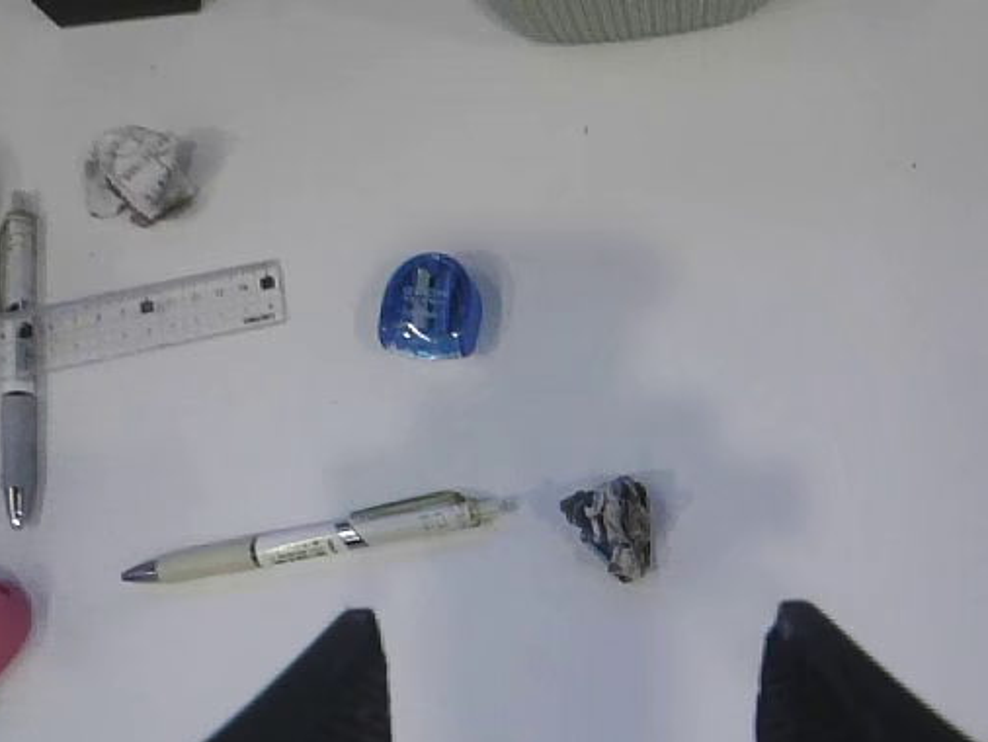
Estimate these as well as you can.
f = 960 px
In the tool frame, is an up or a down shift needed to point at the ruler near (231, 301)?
It's down in the gripper's frame.
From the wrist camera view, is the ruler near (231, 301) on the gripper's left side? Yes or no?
Yes.
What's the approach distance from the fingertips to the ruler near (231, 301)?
Around 11.2 inches to go.
